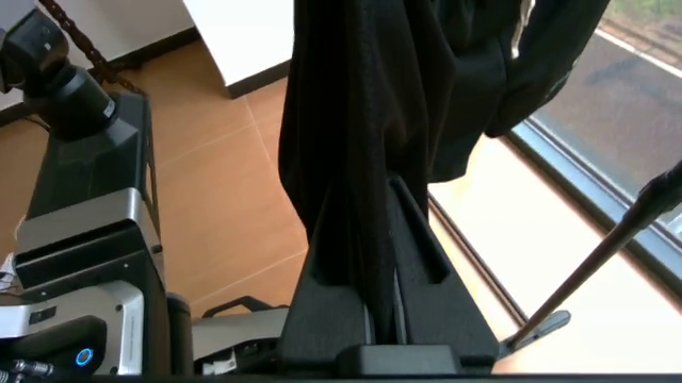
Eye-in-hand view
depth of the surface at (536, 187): 123.9 cm.
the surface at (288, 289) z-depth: 119.2 cm.
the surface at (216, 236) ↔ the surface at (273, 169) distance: 36.6 cm.
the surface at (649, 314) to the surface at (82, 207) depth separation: 53.9 cm.
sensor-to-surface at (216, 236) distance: 137.3 cm.
